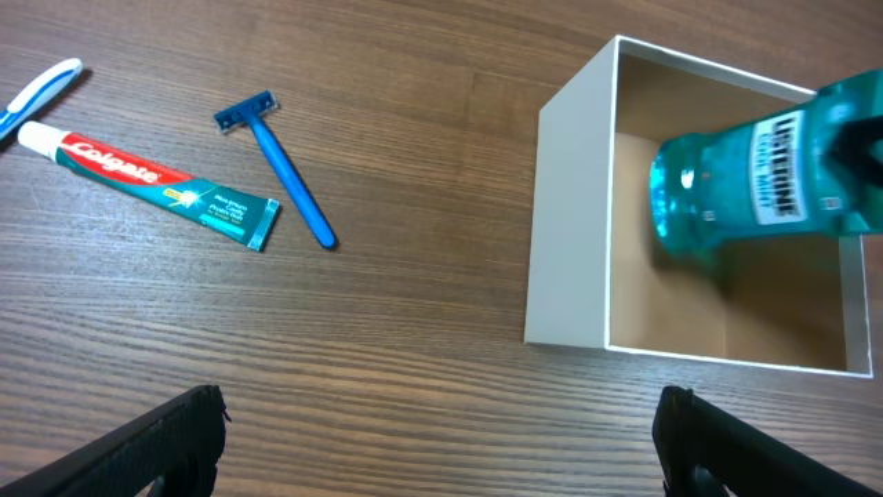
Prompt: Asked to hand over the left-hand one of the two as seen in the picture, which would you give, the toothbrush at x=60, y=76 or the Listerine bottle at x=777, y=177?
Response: the toothbrush

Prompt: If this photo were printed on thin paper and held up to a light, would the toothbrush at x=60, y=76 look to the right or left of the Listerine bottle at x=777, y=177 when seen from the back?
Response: right

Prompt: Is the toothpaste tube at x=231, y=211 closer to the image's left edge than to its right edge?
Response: yes

